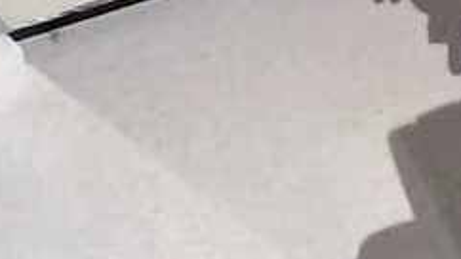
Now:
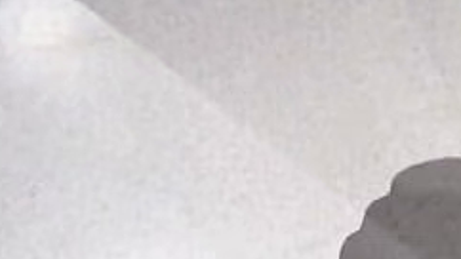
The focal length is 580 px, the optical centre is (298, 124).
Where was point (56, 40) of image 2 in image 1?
[3, 107]
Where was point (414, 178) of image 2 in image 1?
[378, 245]
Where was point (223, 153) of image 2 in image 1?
[180, 224]
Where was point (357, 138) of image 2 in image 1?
[317, 206]
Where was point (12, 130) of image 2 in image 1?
out of view
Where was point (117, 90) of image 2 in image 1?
[68, 159]
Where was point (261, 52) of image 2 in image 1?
[220, 119]
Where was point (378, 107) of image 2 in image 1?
[338, 175]
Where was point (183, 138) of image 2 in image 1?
[138, 209]
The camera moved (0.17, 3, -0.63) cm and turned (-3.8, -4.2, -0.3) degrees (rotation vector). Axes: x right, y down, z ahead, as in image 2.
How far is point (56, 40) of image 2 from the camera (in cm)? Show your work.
In image 1: (3, 107)
Lens distortion: small
Without the rotation = (3, 107) rotated by (3.8, 4.2, 0.3) degrees = (54, 68)
Disparity in y = 68 - 40 = 28 px
Pixels from centre = 68 - 124 = -56 px
Depth = (focal length × move down - pixels from centre × move ahead) / disparity = (580 × 3 - (-56) × (-0.63)) / 28 = (1740 - 35.28) / 28 = 1704.72 / 28 = 60.9 cm
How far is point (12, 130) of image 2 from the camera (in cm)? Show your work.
In image 1: out of view, so can't triangulate
Depth ≈ 58.6 cm
